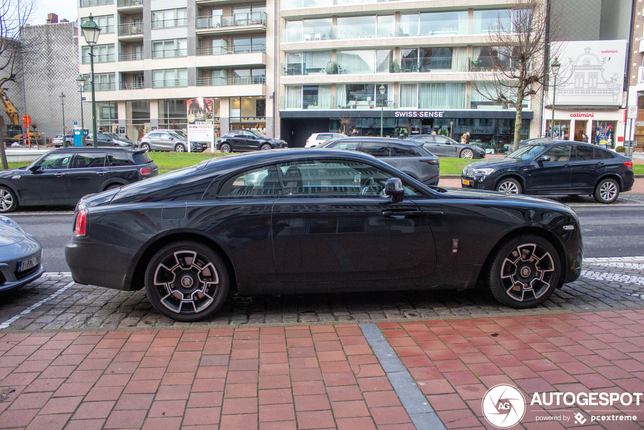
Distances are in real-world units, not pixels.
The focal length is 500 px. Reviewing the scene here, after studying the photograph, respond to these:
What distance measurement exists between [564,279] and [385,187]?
6.38 ft

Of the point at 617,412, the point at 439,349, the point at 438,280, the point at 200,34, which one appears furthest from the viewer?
the point at 200,34

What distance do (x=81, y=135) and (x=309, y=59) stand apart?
2203 cm

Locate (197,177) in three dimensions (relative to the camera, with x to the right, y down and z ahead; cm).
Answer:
(-112, -33, 446)

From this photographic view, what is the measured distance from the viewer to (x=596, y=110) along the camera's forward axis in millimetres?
41469

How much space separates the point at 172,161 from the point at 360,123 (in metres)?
22.9

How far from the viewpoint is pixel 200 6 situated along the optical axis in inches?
1918

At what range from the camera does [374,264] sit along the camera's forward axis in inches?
173

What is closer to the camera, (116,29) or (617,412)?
(617,412)

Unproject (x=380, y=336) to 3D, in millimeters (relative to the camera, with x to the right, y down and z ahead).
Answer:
(466, 973, 3984)

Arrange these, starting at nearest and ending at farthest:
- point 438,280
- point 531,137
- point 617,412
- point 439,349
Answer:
point 617,412 → point 439,349 → point 438,280 → point 531,137

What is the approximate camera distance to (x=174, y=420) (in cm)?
282

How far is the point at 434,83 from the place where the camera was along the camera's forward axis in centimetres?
4150

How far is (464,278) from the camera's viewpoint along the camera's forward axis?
4543 mm

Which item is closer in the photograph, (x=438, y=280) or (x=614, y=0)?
(x=438, y=280)

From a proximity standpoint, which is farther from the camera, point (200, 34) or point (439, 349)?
point (200, 34)

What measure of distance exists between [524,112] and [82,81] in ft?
111

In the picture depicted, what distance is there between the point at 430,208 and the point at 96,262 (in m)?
2.97

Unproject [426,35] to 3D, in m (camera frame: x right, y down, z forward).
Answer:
(8.63, -14.80, 41.06)

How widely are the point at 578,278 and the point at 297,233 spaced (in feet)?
11.4

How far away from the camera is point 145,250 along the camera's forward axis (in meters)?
4.27

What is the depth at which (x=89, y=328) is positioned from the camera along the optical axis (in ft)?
13.8

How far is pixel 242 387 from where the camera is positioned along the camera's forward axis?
3.19 metres
